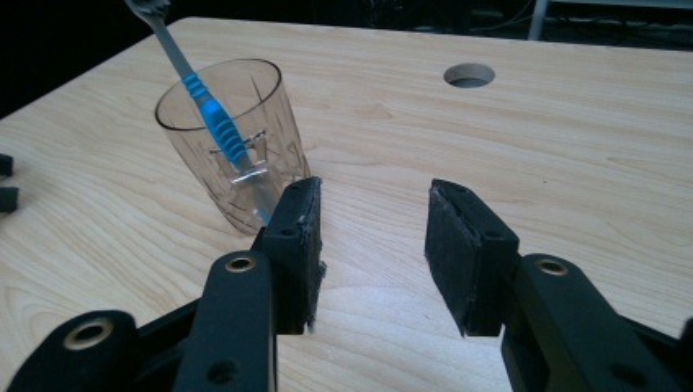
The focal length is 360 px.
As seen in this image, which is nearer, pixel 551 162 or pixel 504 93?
pixel 551 162

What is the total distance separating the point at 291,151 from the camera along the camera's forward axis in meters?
0.223

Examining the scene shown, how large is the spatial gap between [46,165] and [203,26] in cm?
34.5

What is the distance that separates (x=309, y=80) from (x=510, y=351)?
0.381 meters

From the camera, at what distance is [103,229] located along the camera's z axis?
0.294 metres

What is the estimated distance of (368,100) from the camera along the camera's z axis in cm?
35.9

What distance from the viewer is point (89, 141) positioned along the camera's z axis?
0.399 metres

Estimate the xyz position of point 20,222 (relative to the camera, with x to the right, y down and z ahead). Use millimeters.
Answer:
(-294, 24, 320)

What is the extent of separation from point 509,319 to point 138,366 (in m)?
0.072

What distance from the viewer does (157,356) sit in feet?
0.206

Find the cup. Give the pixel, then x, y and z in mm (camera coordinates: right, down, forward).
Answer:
(283, 142), at (-37, -32, 212)

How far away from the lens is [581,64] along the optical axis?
1.124 ft

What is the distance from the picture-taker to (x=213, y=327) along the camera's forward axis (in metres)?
0.056

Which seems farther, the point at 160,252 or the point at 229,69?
the point at 160,252

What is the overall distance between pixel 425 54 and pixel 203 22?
424 mm

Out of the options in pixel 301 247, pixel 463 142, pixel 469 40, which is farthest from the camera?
pixel 469 40

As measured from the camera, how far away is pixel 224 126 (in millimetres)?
174

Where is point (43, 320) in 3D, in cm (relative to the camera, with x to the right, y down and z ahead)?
(-20.6, 8.5, 24.1)
